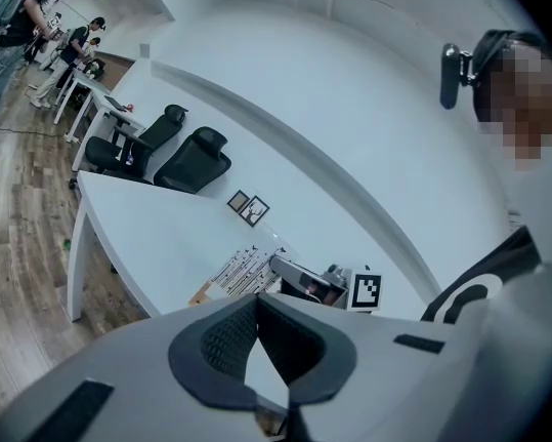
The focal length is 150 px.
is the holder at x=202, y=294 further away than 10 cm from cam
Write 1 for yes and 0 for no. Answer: 1
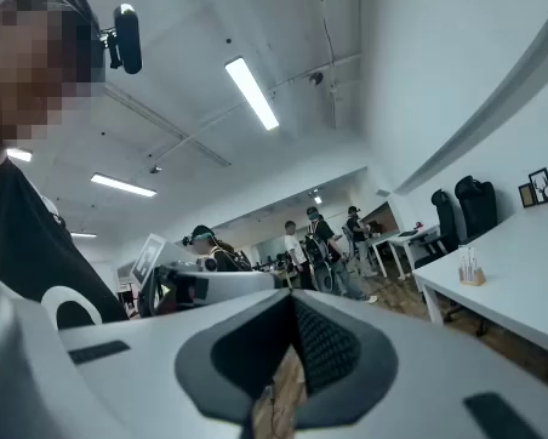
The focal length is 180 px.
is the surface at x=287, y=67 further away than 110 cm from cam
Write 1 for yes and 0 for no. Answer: 1
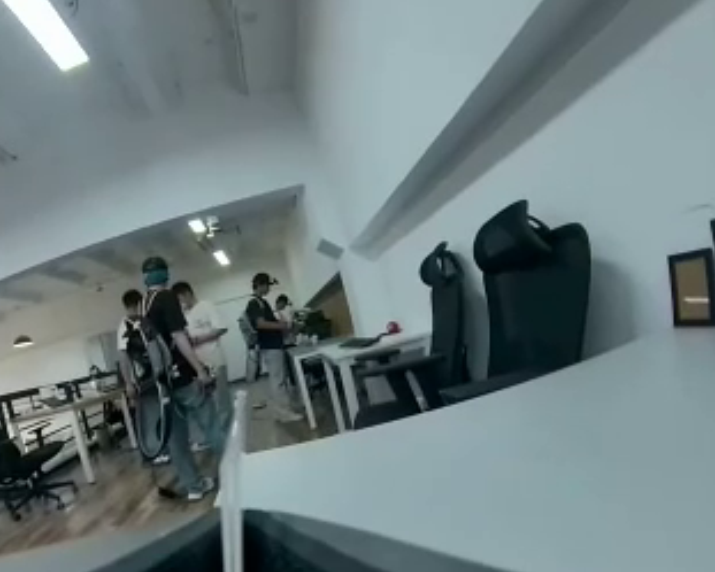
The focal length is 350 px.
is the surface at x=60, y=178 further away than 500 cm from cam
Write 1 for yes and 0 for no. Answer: 0
